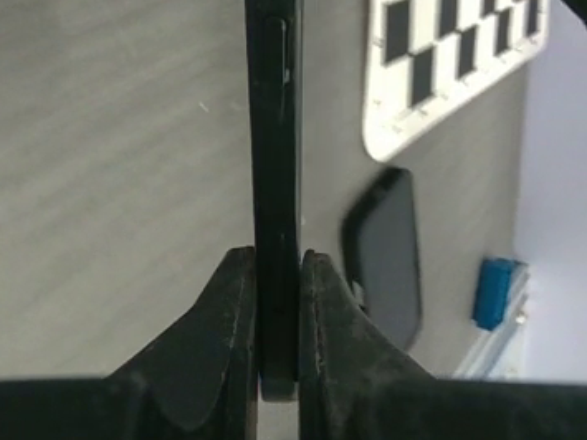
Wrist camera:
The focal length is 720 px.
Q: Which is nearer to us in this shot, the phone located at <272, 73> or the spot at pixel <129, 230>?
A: The phone located at <272, 73>.
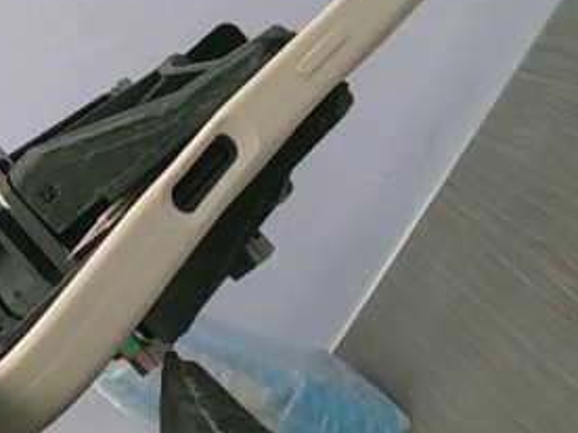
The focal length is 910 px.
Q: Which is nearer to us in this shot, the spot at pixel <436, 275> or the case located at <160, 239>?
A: The case located at <160, 239>.
